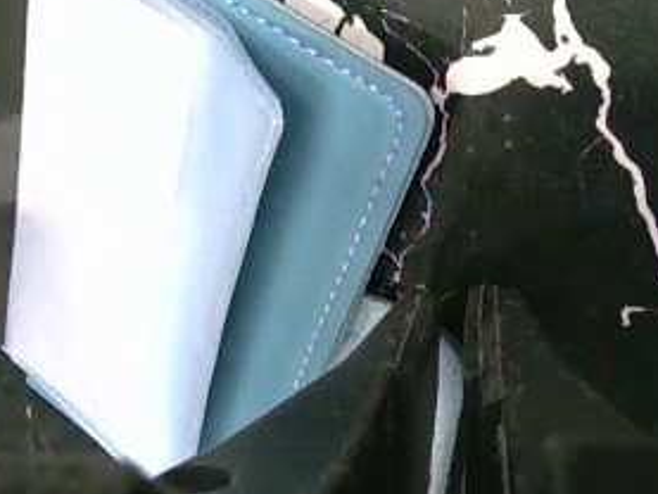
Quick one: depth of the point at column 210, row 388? The depth is 17.4 cm.
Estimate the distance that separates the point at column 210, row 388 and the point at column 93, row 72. ~5.8 cm
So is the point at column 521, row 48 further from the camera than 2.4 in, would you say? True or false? True
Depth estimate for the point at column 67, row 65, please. It's roughly 15.7 cm from the lens.
